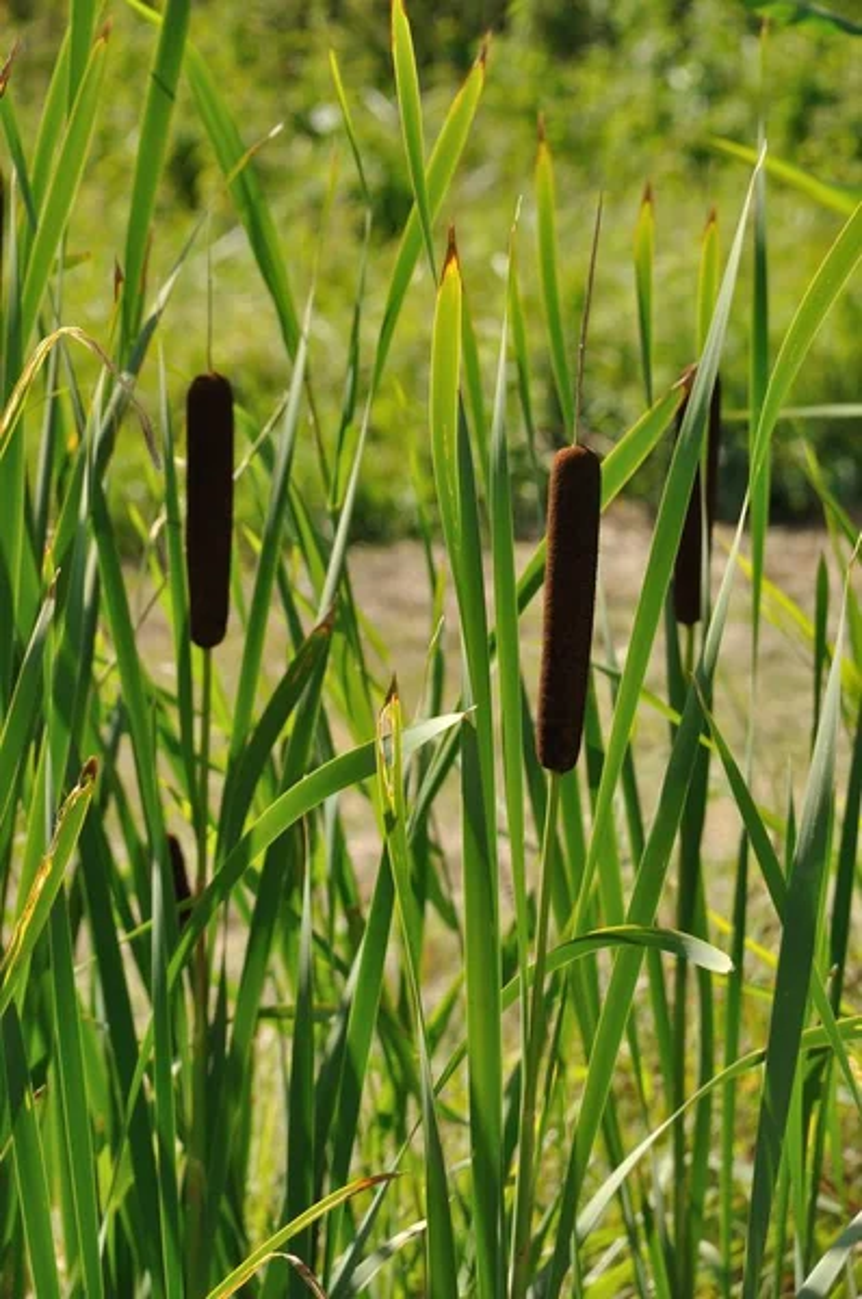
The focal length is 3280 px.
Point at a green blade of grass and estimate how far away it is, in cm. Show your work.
Pixel: (510, 648)
Edges: (510, 252), (523, 1044)
Size in the image = √((523 − 510)² + (1044 − 252)²) = 792 px
True size ≈ 41.2 cm
Distance = focal length × true size / size in the image = 3280 × 41.2 / 792 = 170.6 cm
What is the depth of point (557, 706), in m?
1.696
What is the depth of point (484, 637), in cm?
169.8
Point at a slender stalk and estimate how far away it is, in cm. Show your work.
Pixel: (200, 1020)
Edges: (193, 1293), (206, 650)
Size in the image = √((206 − 193)² + (1293 − 650)²) = 643 px
True size ≈ 38.4 cm
Distance = focal length × true size / size in the image = 3280 × 38.4 / 643 = 195.9 cm
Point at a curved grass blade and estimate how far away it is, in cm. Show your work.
Pixel: (412, 962)
Edges: (390, 693), (447, 1295)
Size in the image = √((447 − 390)² + (1295 − 693)²) = 605 px
True size ≈ 32.1 cm
Distance = focal length × true size / size in the image = 3280 × 32.1 / 605 = 174.0 cm
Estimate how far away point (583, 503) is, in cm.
166.1
